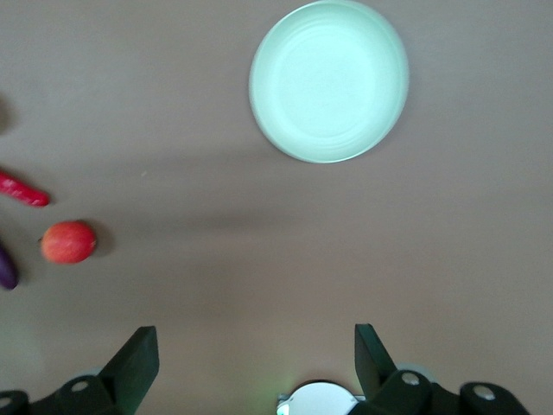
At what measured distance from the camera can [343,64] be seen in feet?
1.623

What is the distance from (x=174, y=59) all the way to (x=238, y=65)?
3.98 inches

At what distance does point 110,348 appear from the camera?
709 mm

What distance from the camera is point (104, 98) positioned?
54.6 centimetres

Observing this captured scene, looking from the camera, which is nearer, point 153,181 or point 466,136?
point 466,136

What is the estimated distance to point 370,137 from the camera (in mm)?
515

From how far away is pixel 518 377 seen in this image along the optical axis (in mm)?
639

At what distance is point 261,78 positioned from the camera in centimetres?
50.5

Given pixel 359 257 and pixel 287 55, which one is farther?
pixel 359 257

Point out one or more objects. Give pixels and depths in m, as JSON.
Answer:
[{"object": "green plate", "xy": [327, 79], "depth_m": 0.504}]

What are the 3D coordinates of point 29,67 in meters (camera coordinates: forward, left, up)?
(0.541, 0.406, 0.230)

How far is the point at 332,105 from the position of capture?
1.688 ft

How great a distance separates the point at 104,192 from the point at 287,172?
1.089 ft

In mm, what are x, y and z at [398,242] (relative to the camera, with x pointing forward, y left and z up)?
(577, -207, -58)

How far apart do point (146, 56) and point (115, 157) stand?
0.580ft

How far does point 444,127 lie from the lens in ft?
1.681

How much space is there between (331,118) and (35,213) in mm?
568

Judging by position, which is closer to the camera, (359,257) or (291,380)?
(359,257)
